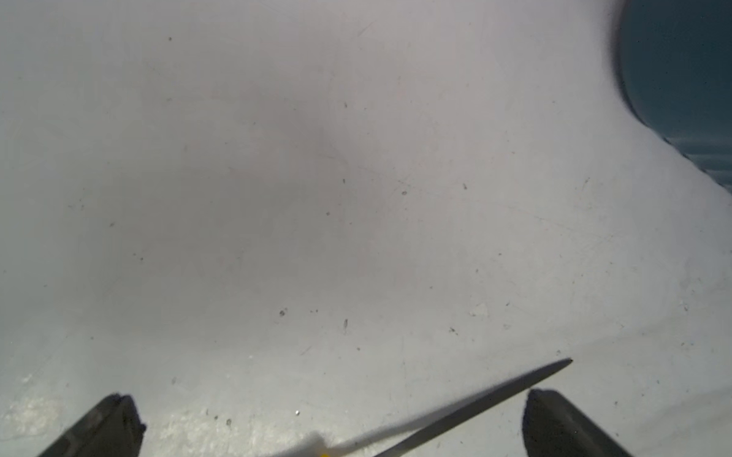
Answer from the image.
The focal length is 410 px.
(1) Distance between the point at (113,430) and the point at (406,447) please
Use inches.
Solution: 5 in.
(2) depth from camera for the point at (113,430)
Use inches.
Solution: 3 in.
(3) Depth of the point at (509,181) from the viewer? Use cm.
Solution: 18 cm.
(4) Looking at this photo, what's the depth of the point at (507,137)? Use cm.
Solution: 18 cm.
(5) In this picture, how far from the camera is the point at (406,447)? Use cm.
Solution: 17 cm.
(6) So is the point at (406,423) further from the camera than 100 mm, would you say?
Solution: Yes.
